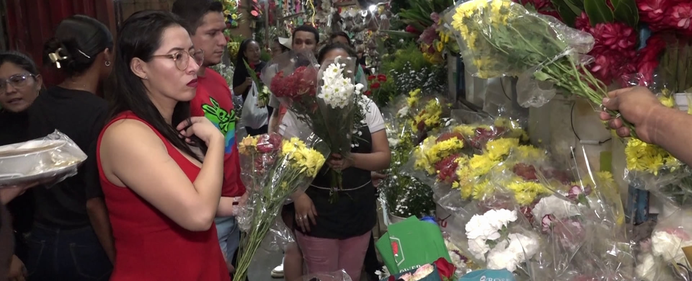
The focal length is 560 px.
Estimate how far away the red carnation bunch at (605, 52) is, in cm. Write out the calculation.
Endpoints: (606, 22), (606, 84)
Physical size ≈ 15.0 cm
Size in pixels = 84 - 22 = 62 px
Distance from the camera = focal length · physical size / size in pixels = 560 · 15.0 / 62 = 135.5 cm
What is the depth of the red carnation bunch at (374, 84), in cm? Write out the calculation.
Endpoints: (382, 73), (366, 94)
Physical size ≈ 17.4 cm
Size in pixels = √((382 - 366)² + (94 - 73)²) = 26 px
Distance from the camera = focal length · physical size / size in pixels = 560 · 17.4 / 26 = 374.8 cm
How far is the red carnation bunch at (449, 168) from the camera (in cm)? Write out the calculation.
Endpoints: (450, 154), (450, 184)
Physical size ≈ 10.2 cm
Size in pixels = 184 - 154 = 30 px
Distance from the camera = focal length · physical size / size in pixels = 560 · 10.2 / 30 = 190.4 cm
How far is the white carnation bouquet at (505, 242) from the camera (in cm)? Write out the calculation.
Endpoints: (467, 241), (539, 241)
Physical size ≈ 18.0 cm
Size in pixels = 539 - 467 = 72 px
Distance from the camera = focal length · physical size / size in pixels = 560 · 18.0 / 72 = 140.0 cm
